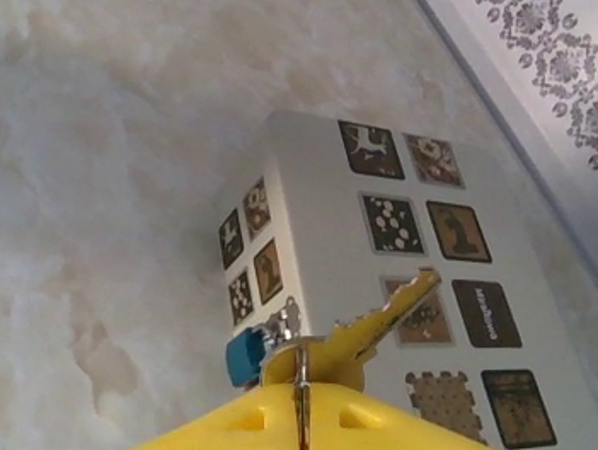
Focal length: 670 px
(1) Which of the two, pixel column 385, row 374 or pixel column 126, row 155, is further from the camera?
Solution: pixel column 126, row 155
(2) checking depth order, pixel column 561, row 87 or pixel column 188, row 225 nearer the camera?
Solution: pixel column 188, row 225
(3) How far into the scene is pixel column 69, row 23, counting from the camera?
Solution: roughly 439 millimetres
(4) How far is pixel column 554, row 319 from me, looking through this camera?
Solution: roughly 398 millimetres
(5) How far off is pixel column 121, row 299 from whoever took this picture?
Solution: roughly 364 millimetres
(6) Measure pixel column 69, row 23 to pixel column 561, row 87, straight line.
Solution: roughly 443 millimetres
(7) Measure pixel column 385, row 374 to pixel column 126, row 155, straight line.
Solution: roughly 206 millimetres
